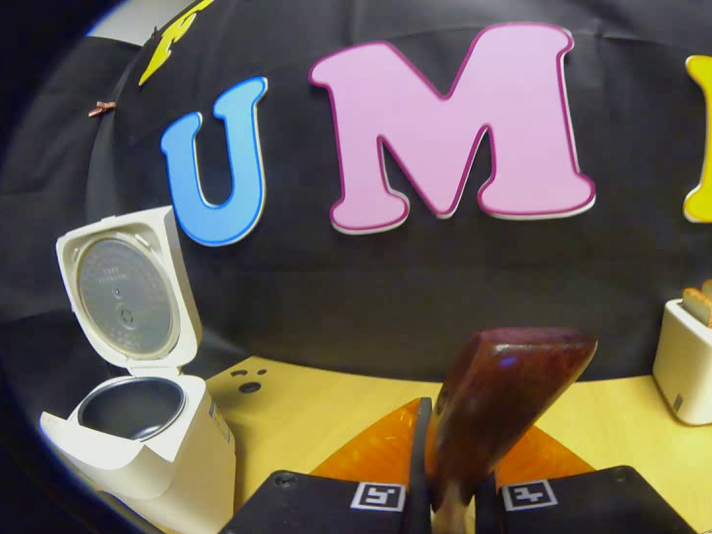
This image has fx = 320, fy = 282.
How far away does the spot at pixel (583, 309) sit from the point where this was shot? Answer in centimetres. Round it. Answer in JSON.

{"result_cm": 37}

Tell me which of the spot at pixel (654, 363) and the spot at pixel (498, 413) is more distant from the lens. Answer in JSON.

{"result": "spot at pixel (654, 363)"}

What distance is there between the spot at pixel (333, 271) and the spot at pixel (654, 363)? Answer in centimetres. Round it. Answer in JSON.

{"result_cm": 60}

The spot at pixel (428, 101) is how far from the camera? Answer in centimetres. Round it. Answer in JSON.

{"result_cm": 33}

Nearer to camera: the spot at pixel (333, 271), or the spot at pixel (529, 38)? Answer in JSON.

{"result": "spot at pixel (529, 38)"}

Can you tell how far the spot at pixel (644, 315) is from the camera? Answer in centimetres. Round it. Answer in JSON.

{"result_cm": 32}

